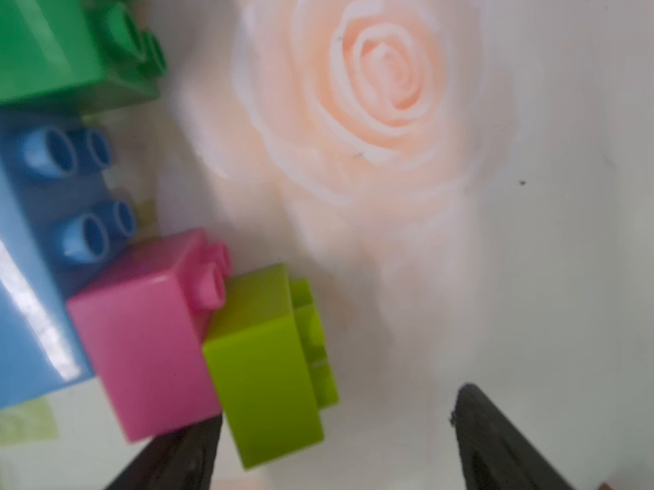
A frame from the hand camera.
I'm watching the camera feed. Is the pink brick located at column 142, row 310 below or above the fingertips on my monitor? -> The pink brick located at column 142, row 310 appears above the fingertips in the photo.
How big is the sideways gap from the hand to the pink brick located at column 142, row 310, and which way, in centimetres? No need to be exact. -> Close to 4 cm left.
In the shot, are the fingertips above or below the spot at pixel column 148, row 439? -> The fingertips appear above the spot at pixel column 148, row 439 in the shot.
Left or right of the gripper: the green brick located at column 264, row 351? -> Confirmed: left.
